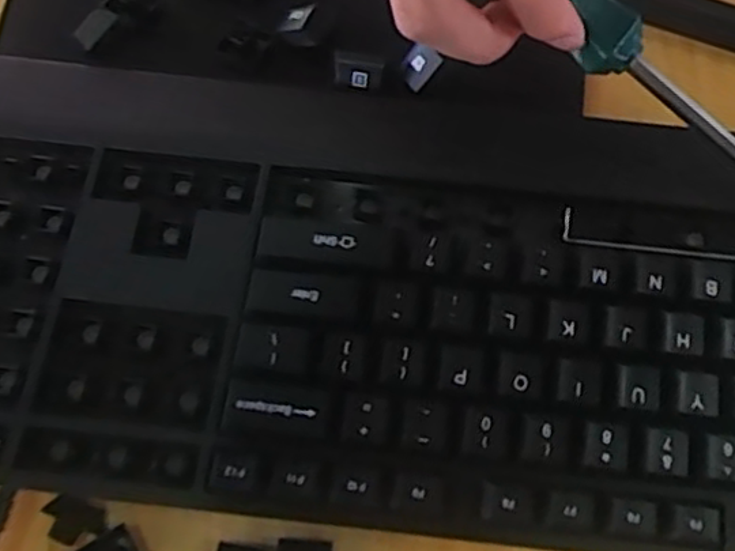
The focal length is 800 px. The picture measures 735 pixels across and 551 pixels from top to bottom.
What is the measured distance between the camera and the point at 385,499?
25.2cm

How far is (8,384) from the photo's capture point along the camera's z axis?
11.20 inches

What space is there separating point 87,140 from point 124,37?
49 mm

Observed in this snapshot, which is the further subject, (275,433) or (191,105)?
(191,105)

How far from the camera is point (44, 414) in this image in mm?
280

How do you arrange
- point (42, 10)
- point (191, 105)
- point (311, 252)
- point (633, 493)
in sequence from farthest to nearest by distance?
1. point (42, 10)
2. point (191, 105)
3. point (311, 252)
4. point (633, 493)

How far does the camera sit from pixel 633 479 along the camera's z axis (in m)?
0.245

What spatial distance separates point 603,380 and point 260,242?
4.95 inches

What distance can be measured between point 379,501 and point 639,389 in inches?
3.51

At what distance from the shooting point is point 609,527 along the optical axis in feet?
0.795

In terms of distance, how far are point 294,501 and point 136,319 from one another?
86mm

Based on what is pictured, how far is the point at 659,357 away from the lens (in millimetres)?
253

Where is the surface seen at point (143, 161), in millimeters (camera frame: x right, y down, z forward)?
(-81, -43, 305)

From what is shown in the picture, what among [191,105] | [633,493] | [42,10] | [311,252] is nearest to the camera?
[633,493]

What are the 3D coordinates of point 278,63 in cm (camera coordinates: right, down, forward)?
(-3.5, -8.5, 32.1)

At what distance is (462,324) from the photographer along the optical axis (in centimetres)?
26.4

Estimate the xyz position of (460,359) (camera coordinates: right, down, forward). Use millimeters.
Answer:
(31, 27, 261)

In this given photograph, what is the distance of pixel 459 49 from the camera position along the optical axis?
237mm

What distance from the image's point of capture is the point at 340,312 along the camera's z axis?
0.270 m

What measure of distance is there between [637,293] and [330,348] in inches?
4.09

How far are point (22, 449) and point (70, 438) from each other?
0.014 meters

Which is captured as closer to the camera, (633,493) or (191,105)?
(633,493)
